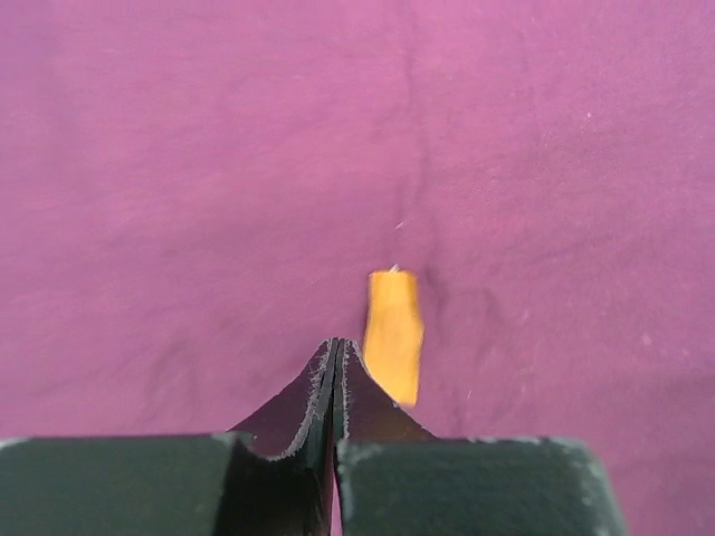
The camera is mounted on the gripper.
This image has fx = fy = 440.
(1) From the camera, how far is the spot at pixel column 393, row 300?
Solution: approximately 0.180m
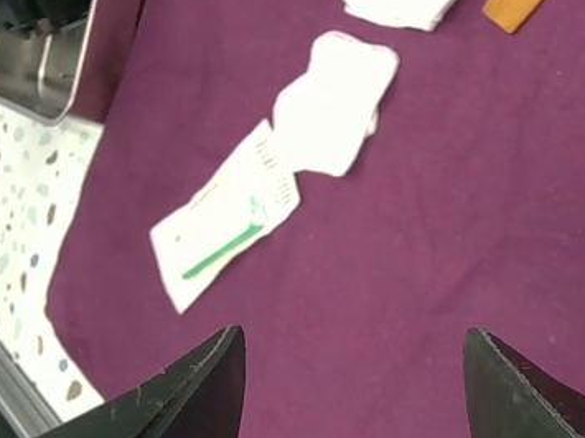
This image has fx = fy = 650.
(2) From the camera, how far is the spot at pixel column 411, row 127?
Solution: approximately 0.312m
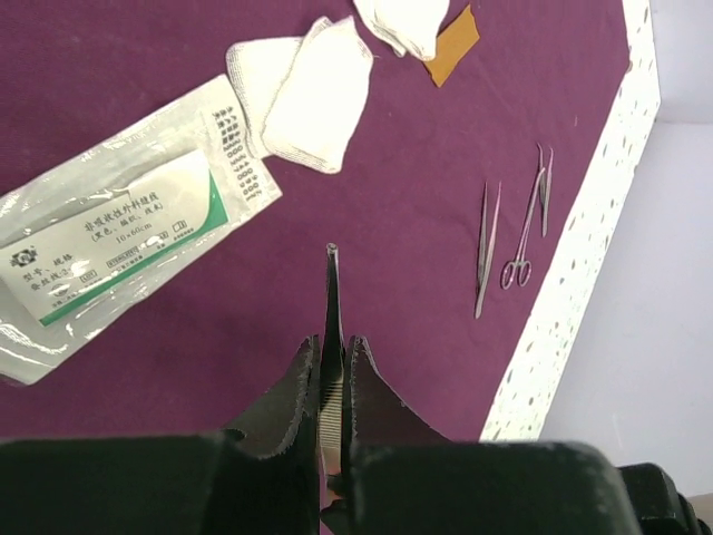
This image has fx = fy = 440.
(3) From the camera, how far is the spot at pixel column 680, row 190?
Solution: approximately 0.728m
